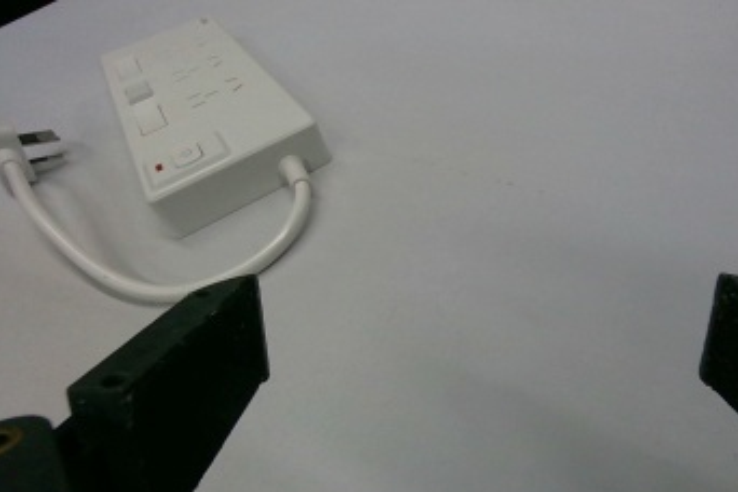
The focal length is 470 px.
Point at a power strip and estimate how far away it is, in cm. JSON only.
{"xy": [212, 119], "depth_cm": 24.6}
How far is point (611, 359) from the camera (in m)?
0.150
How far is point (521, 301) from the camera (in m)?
0.171
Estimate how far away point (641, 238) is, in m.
0.181
